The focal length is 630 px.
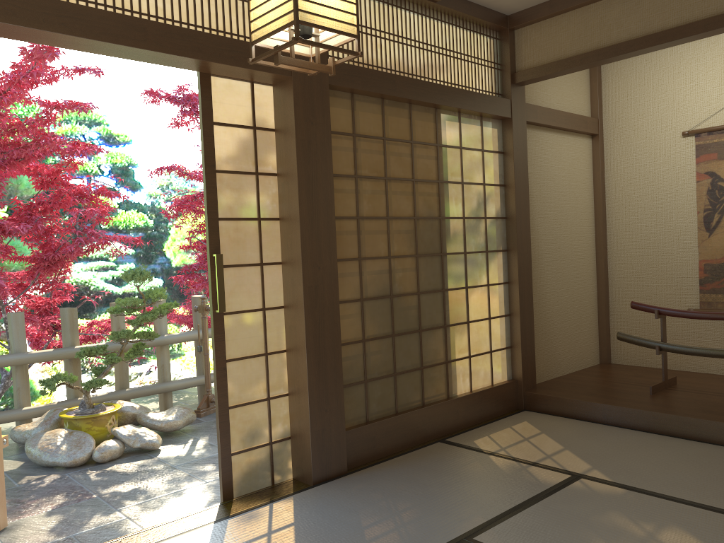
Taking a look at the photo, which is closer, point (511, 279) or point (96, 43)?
point (96, 43)

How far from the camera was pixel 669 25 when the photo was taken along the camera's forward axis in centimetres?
394

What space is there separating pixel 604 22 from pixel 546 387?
8.82 feet

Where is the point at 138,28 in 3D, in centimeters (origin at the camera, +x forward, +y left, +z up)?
(281, 100, 109)

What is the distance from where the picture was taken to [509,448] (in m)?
3.89

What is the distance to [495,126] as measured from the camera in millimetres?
4758

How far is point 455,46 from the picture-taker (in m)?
4.45

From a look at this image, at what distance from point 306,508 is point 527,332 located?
8.02ft

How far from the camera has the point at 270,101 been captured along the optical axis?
3519 millimetres

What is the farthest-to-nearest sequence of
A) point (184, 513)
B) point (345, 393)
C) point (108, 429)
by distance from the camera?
point (108, 429) → point (345, 393) → point (184, 513)

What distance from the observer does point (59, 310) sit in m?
6.09

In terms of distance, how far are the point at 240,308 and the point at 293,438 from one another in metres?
0.81

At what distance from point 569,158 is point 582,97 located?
0.62 meters

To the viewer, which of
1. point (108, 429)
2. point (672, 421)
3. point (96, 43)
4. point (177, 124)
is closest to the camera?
point (96, 43)

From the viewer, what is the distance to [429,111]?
4.25 meters

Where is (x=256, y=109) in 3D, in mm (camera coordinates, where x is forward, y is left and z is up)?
(3454, 582, 894)

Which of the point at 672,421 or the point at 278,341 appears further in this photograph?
the point at 672,421

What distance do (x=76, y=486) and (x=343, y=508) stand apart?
1870mm

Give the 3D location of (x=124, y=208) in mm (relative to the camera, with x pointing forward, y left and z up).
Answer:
(9072, 3432, 905)

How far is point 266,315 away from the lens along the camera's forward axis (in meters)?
3.49

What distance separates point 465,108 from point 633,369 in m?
2.80

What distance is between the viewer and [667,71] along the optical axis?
526cm
